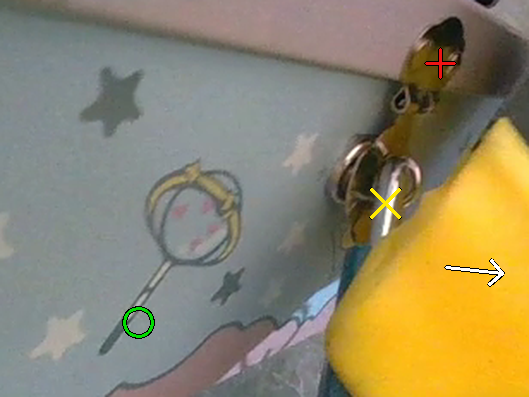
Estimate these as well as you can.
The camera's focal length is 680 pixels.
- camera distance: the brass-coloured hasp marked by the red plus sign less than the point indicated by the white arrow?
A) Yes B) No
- B) No
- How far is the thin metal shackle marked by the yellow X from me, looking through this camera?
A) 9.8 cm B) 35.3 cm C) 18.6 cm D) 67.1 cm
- A) 9.8 cm
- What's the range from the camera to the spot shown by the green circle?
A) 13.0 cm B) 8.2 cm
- B) 8.2 cm
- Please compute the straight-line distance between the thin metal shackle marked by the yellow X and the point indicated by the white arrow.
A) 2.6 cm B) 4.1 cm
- A) 2.6 cm
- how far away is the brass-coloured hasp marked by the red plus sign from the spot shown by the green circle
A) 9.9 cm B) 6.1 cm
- B) 6.1 cm
